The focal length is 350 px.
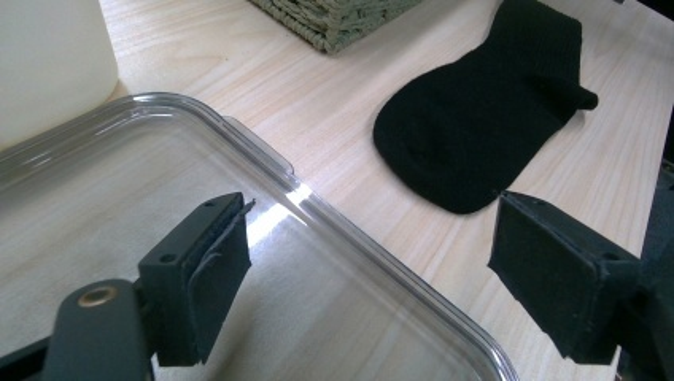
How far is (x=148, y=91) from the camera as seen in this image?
16.4cm

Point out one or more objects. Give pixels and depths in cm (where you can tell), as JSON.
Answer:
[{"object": "clear plastic tray", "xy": [120, 197]}, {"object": "black sock", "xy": [484, 111], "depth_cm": 20.8}]

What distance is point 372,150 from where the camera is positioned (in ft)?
0.577

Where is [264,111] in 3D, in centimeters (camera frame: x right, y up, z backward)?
(-3.6, 3.9, -17.3)

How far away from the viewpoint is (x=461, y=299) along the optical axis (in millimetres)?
143

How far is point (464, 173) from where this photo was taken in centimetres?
17.8

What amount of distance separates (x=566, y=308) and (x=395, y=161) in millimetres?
110

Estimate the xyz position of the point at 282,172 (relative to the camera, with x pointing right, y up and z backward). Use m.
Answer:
(-0.024, 0.008, -0.155)

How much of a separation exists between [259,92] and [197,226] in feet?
0.387

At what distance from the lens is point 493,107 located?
213 mm

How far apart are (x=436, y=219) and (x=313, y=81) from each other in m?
0.100

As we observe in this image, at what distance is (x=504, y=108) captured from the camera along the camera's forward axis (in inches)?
8.42

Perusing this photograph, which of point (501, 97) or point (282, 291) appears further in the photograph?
point (501, 97)

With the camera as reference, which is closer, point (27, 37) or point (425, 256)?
point (27, 37)

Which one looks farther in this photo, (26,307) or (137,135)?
(137,135)

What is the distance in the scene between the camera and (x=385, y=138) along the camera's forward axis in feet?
0.584

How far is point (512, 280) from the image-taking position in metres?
0.090

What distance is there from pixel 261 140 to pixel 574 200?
0.173 meters
